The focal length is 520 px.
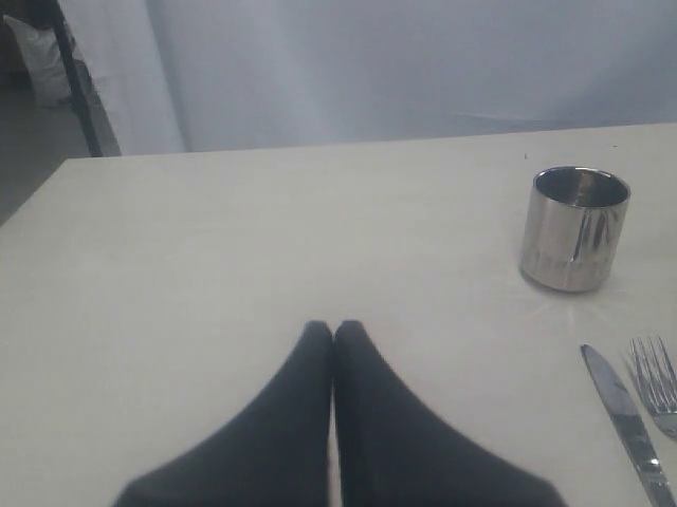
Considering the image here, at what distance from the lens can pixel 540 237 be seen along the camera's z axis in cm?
39.8

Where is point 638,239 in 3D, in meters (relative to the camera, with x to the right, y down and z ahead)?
(0.266, 0.008, 0.464)

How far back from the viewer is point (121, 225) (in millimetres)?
546

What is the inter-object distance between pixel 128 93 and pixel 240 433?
0.850m

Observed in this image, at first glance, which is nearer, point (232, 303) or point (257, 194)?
point (232, 303)

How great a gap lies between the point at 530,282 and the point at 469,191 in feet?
0.537

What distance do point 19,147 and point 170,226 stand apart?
2.301m

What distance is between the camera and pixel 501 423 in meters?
0.315

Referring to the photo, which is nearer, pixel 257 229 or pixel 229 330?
pixel 229 330

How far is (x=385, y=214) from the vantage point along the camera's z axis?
529 millimetres

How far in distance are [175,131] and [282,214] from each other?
42.1cm

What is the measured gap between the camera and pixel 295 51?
32.25 inches

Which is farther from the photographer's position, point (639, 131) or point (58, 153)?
point (58, 153)

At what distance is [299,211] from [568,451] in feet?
1.099

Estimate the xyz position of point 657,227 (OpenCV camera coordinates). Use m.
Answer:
(0.293, -0.002, 0.480)

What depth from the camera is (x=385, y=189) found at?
577 millimetres

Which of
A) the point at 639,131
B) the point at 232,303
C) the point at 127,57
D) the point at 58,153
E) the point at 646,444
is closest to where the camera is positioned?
the point at 646,444

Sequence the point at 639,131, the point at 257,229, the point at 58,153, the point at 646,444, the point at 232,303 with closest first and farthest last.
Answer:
the point at 646,444, the point at 232,303, the point at 257,229, the point at 639,131, the point at 58,153

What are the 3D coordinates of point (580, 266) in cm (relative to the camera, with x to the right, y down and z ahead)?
(18.1, 2.7, 38.9)

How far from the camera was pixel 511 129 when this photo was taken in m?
0.873

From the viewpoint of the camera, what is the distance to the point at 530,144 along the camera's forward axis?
66.9 centimetres

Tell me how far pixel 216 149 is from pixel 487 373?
2.236 ft

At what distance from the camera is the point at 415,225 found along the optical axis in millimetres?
509
